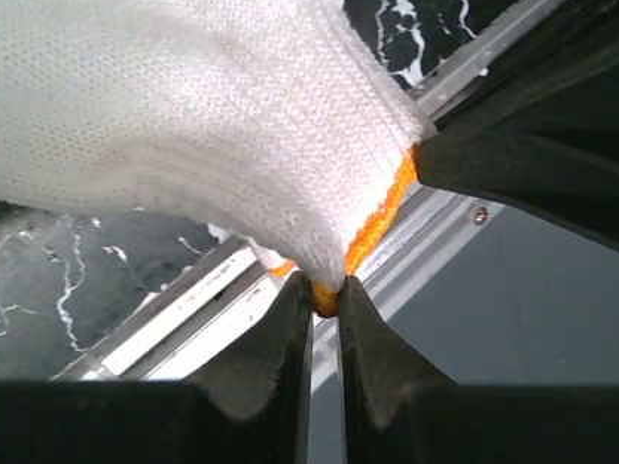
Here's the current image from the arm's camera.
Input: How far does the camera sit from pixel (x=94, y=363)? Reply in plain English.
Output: The camera sees pixel (x=94, y=363) at a depth of 20.4cm.
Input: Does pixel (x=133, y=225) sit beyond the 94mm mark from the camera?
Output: yes
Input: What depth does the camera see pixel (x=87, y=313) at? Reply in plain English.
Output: The estimated depth of pixel (x=87, y=313) from the camera is 19.6cm.
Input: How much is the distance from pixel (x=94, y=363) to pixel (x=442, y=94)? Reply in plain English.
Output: Measured point to point, pixel (x=94, y=363) and pixel (x=442, y=94) are 18.0cm apart.
